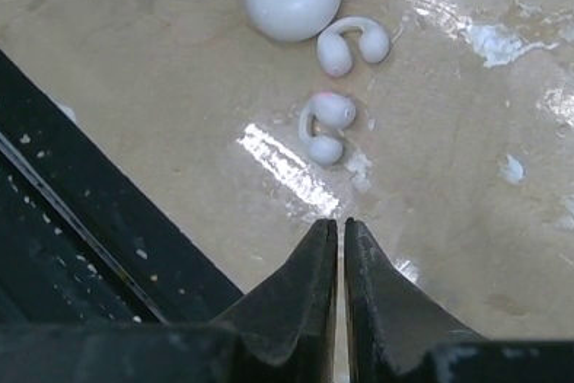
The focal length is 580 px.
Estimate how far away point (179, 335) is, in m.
0.034
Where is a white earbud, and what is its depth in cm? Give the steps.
Pixel: (376, 44)
Opposite edges: (317, 56), (384, 32)
Apparent span = sqrt((384 - 317)^2 + (56 - 32)^2) = 71 px
Physical span: about 2.7 cm
Distance = focal length * physical span / apparent span = 580 * 2.7 / 71 = 22.1 cm
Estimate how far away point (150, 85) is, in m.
0.256
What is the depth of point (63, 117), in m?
0.271
